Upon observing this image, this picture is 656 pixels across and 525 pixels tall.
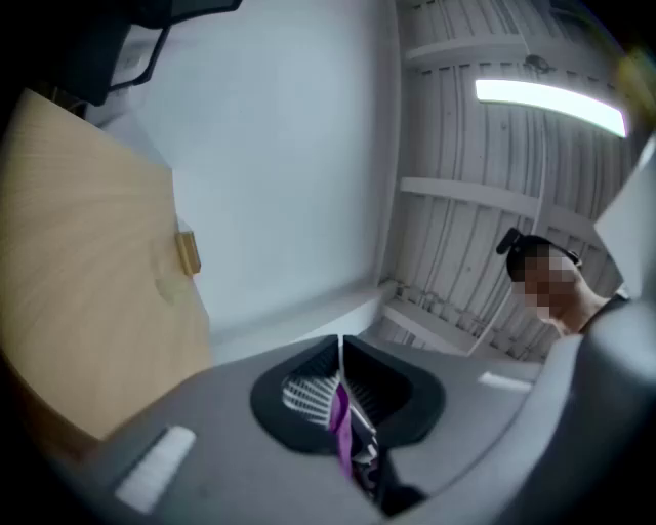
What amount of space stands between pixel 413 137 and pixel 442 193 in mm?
731

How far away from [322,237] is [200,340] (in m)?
1.082

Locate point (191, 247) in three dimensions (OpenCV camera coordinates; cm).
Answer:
(-76.3, -6.8, 65.1)

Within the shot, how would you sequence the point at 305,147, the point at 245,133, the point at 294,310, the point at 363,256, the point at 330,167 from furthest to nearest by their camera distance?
1. the point at 363,256
2. the point at 294,310
3. the point at 330,167
4. the point at 305,147
5. the point at 245,133

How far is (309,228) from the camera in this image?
1164mm

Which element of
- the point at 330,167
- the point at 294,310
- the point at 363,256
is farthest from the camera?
the point at 363,256

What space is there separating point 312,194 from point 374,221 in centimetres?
77.9

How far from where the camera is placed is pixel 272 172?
85.8 cm

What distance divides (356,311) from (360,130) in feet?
5.577

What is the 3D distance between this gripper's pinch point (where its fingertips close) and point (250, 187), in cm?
100.3

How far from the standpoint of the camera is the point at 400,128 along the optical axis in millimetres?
1137

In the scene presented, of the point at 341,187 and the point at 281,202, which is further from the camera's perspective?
the point at 341,187

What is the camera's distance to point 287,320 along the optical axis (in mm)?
1332

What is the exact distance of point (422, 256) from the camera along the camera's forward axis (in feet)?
5.480

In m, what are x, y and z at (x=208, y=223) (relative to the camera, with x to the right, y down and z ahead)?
(-0.733, -0.218, 0.745)

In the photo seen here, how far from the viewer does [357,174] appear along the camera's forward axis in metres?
1.230

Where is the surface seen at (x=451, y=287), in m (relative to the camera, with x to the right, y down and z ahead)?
(1.299, 0.304, 1.467)

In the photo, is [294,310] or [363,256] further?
[363,256]

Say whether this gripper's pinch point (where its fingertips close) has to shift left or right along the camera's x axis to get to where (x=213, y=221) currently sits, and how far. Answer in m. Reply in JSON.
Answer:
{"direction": "left", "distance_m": 0.716}

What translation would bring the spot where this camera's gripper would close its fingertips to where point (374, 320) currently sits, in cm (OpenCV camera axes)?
(52.2, 74.0, 181.7)

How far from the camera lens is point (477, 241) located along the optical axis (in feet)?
3.845

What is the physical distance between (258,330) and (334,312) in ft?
2.365

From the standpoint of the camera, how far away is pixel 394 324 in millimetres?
2223

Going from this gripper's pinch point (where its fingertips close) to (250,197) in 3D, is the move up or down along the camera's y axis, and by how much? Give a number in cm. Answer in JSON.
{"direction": "up", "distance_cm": 43.9}

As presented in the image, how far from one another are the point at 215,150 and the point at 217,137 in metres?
0.072

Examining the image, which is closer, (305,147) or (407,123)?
(305,147)

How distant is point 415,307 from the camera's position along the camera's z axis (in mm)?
1841
